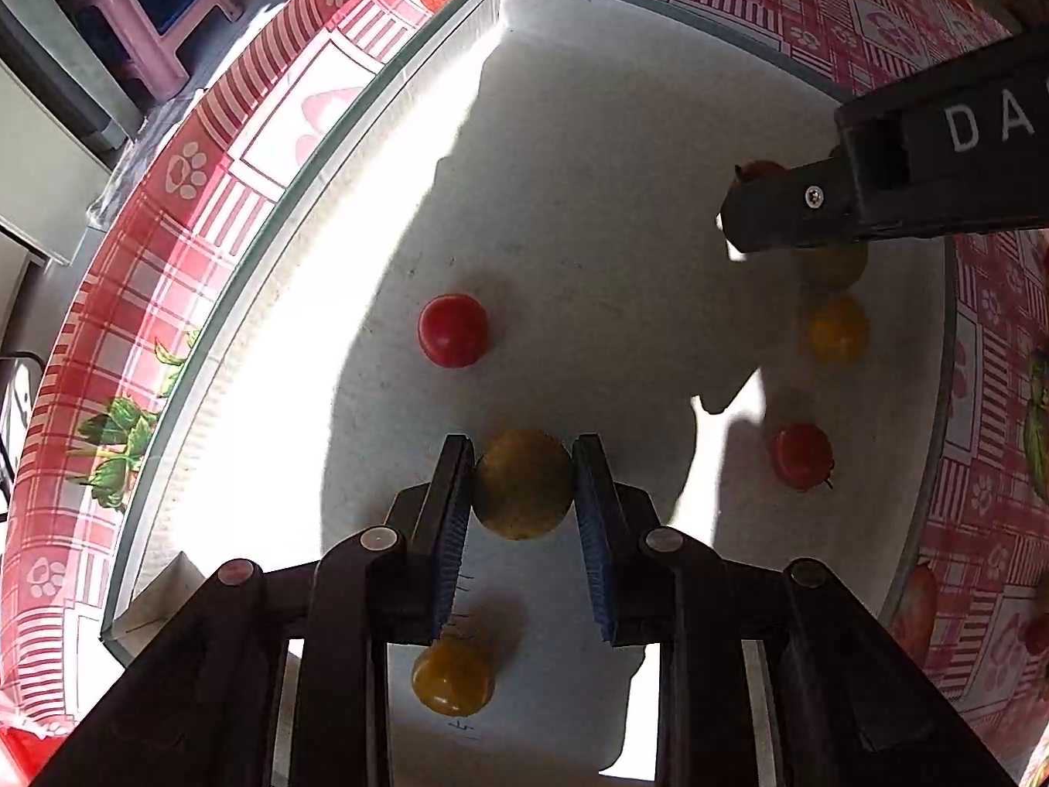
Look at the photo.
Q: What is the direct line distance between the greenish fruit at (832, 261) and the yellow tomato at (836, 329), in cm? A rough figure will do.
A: 2cm
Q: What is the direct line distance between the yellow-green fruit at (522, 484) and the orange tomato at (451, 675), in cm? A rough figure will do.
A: 6cm
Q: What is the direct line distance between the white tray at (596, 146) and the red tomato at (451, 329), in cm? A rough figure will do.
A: 9cm
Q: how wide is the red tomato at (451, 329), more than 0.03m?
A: nope
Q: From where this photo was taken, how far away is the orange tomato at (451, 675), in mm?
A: 98mm
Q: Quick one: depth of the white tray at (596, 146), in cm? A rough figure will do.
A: 17cm
